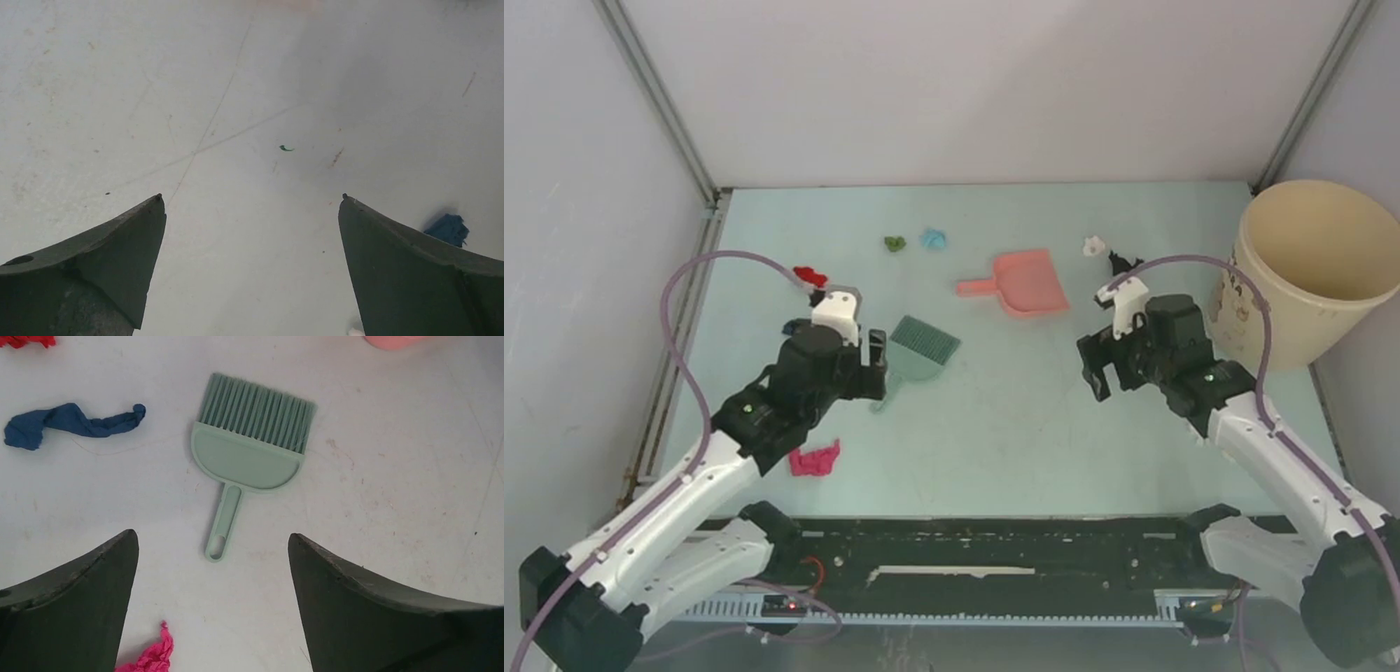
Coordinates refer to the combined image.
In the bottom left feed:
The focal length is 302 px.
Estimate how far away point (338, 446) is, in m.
0.322
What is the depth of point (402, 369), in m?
0.339
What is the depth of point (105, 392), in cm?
32.1
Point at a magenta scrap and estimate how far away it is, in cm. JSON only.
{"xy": [150, 654], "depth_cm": 27.6}
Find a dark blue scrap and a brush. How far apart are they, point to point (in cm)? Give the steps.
Dark blue scrap: at (74, 423), depth: about 30.2 cm
Brush: at (248, 455), depth: about 31.5 cm
Gap in the image plane: about 18.0 cm
Depth gap = 31.5 - 30.2 = 1.3 cm
Total distance = sqrt(gap in the image plane^2 + depth gap^2) = sqrt(18.0^2 + 1.3^2) = 18.0 cm
